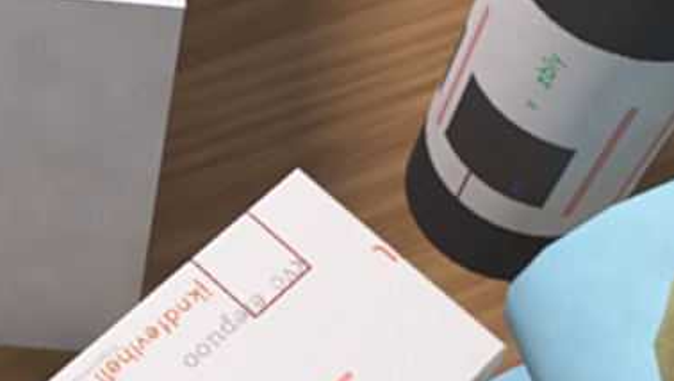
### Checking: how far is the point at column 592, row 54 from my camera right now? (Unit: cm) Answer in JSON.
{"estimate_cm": 50.2}

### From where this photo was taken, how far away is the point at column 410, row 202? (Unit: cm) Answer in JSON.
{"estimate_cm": 63.6}

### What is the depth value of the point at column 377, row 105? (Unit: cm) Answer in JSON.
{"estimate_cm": 66.5}

